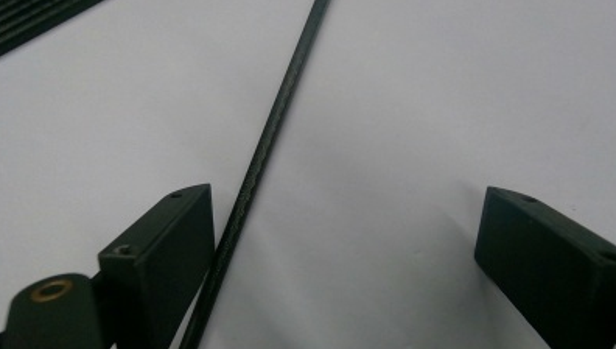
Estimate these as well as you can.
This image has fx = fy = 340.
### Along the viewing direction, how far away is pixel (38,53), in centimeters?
About 13.4 cm from the camera.

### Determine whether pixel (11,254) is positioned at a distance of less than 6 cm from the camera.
no

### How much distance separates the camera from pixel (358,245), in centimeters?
Estimated at 10.5 cm.

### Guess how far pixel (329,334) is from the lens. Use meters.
It's roughly 0.096 m from the lens.

